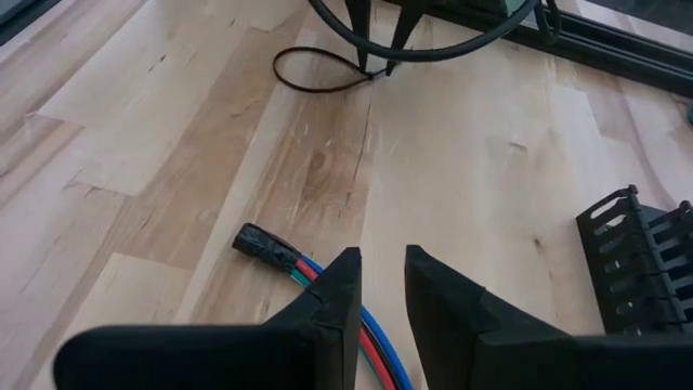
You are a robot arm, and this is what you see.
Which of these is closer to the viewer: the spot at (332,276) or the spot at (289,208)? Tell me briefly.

The spot at (332,276) is closer to the camera.

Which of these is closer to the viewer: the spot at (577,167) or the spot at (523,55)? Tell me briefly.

The spot at (577,167) is closer to the camera.

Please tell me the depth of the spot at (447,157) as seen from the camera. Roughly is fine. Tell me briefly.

Its depth is about 28 centimetres.

